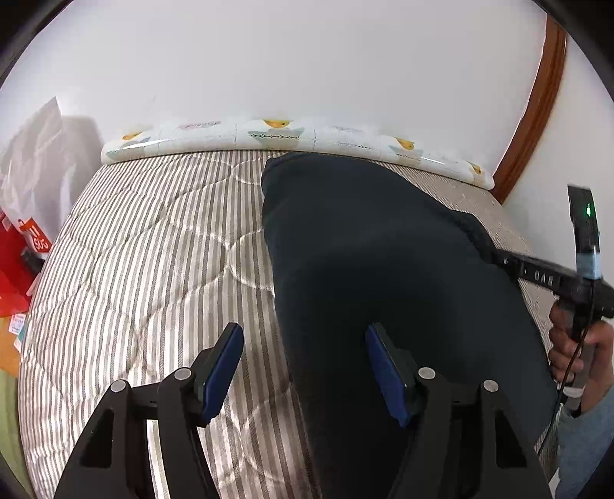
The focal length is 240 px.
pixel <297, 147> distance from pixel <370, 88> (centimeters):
15
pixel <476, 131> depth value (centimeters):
30
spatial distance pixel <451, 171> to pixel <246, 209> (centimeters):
40
